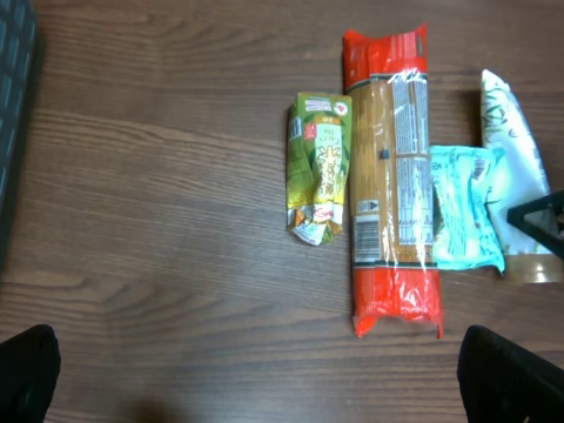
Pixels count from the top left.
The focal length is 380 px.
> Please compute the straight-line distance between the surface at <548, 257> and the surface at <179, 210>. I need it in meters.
0.349 meters
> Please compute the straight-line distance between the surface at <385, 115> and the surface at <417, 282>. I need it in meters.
0.157 meters
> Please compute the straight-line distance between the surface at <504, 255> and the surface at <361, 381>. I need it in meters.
0.184 meters
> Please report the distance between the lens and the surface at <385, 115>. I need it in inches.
14.6 inches
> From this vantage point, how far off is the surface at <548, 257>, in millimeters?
366 millimeters
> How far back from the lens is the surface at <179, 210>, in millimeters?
375 millimeters
